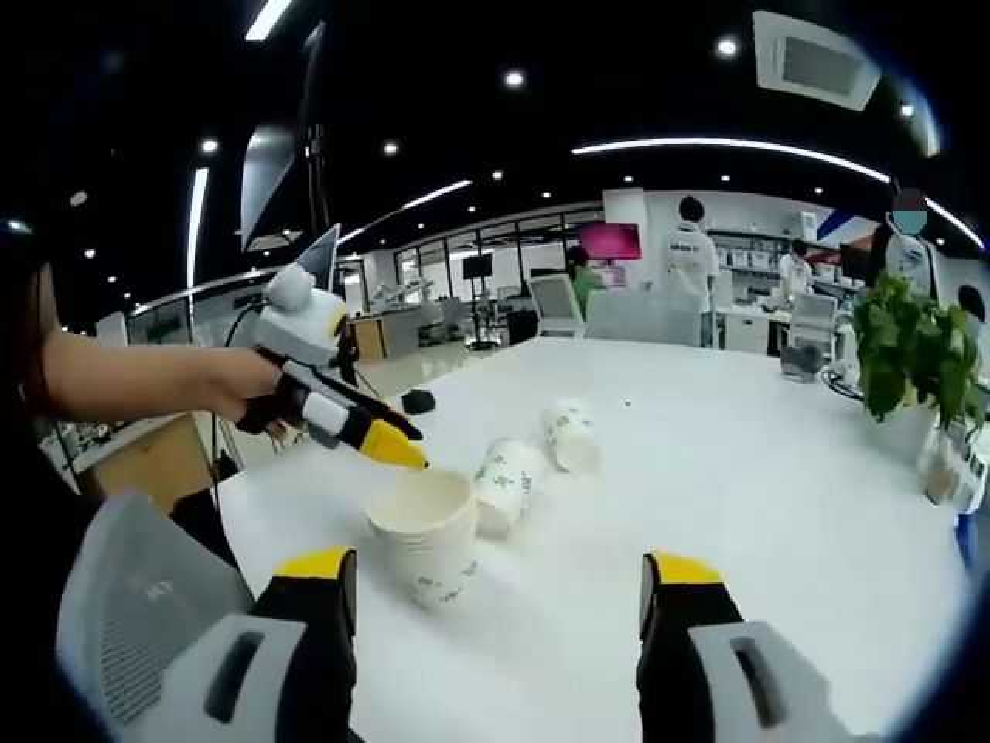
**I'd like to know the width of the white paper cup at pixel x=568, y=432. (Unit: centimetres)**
5.3 cm.

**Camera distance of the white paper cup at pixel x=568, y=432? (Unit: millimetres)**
383 mm.

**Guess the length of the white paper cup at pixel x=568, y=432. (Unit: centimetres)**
9.3 cm.

